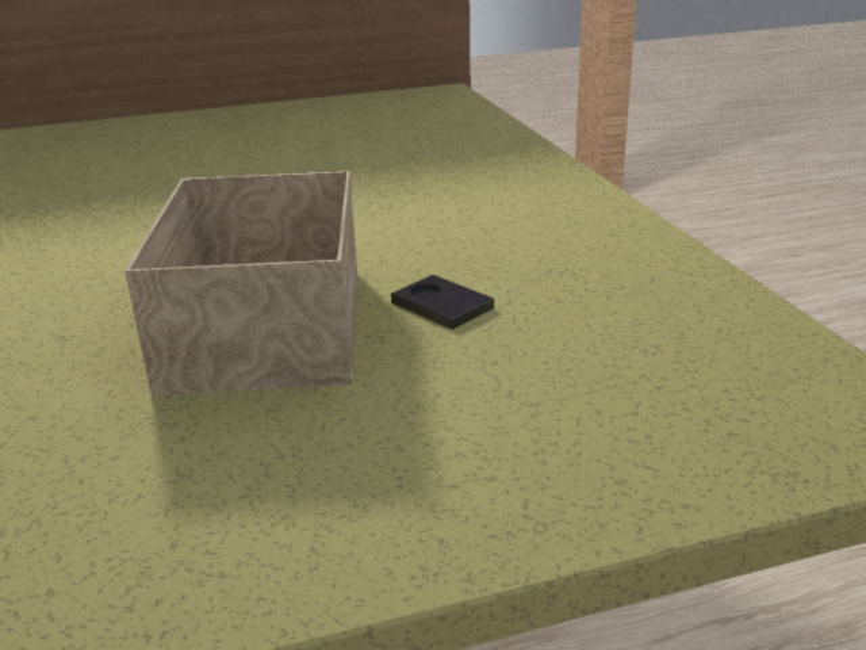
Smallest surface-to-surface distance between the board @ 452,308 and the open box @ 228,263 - 2.6 centimeters
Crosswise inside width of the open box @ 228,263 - 12.3 centimeters
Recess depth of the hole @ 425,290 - 0.4 centimeters
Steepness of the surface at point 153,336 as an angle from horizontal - 90°
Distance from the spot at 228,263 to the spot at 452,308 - 19.2 centimeters
